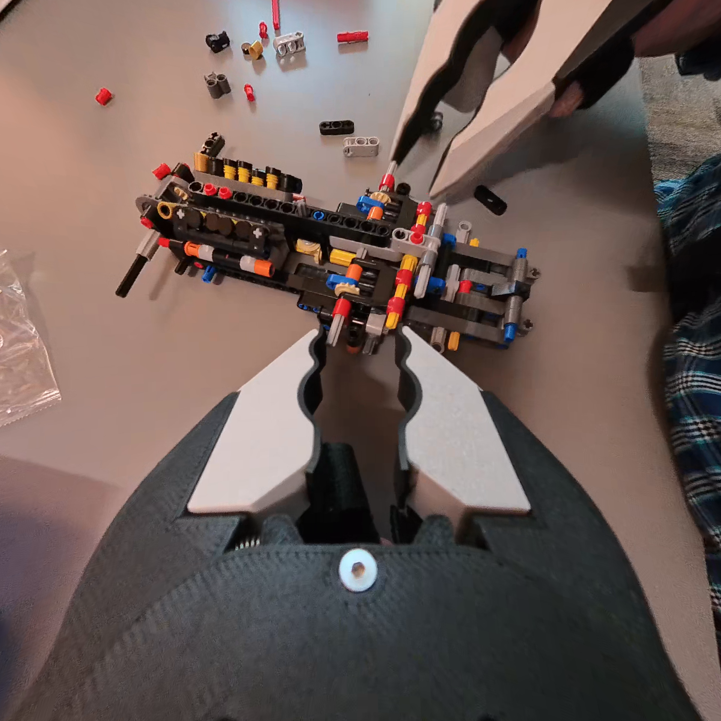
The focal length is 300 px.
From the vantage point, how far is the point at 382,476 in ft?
0.47

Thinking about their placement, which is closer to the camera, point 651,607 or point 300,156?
point 651,607

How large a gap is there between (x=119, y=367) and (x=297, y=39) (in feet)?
0.85

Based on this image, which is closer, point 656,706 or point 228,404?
point 656,706

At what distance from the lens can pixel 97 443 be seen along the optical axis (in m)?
0.15

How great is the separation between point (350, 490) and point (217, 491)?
85 millimetres

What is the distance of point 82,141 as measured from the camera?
0.662 ft

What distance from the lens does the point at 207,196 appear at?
0.487 ft

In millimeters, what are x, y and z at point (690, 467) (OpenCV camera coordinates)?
(153, 50, 141)

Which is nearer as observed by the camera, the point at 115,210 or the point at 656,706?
the point at 656,706

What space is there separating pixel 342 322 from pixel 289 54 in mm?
236

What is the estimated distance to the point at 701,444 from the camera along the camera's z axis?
0.435ft

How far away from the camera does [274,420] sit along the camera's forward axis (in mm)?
83

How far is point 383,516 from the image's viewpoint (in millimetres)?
140

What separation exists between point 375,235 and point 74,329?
16.9 centimetres

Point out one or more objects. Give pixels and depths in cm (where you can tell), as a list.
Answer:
- clear plastic bag (19,343)
- lego model (339,250): 15.6 cm
- grey table (117,389): 15.5 cm
- black link (336,126): 20.6 cm
- pale grey link (360,146): 19.3 cm
- red-collared peg (387,180): 16.5 cm

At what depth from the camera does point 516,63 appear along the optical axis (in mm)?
132

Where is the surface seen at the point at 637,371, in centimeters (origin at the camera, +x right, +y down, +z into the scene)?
(14.7, 0.6, 16.0)
